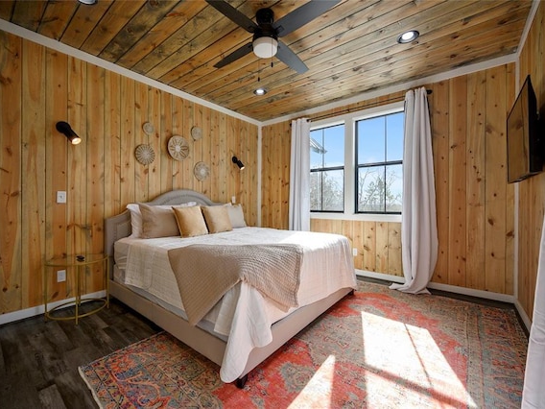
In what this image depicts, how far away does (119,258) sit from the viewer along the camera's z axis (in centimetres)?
260

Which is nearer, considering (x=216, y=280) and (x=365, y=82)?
(x=216, y=280)

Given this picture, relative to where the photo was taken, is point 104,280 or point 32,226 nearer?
point 32,226

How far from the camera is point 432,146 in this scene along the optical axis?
129 inches

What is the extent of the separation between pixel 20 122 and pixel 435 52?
4.16 m

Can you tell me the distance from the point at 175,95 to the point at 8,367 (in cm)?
325

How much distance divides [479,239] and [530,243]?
0.84 metres

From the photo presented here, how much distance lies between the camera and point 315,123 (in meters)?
4.27

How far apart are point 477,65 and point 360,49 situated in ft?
4.87

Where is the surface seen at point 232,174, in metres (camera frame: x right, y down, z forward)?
(-0.72, -0.54, 4.46)

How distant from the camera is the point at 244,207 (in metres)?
4.71

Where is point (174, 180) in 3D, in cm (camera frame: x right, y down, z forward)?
(-140, -33, 352)

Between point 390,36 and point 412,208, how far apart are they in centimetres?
192

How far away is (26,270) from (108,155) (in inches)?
54.2

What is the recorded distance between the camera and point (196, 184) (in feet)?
12.6

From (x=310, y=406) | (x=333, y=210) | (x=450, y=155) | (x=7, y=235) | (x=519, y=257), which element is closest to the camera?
(x=310, y=406)

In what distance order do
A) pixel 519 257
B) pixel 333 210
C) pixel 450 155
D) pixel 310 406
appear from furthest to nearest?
pixel 333 210 → pixel 450 155 → pixel 519 257 → pixel 310 406

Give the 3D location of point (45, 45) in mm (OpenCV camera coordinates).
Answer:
(-2206, -1542, 2368)

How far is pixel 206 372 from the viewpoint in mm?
1606

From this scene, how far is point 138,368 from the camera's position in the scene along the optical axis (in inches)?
64.1

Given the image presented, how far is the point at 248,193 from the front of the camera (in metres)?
4.80

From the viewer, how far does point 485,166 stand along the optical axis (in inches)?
117

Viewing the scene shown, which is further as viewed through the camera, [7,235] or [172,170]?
[172,170]
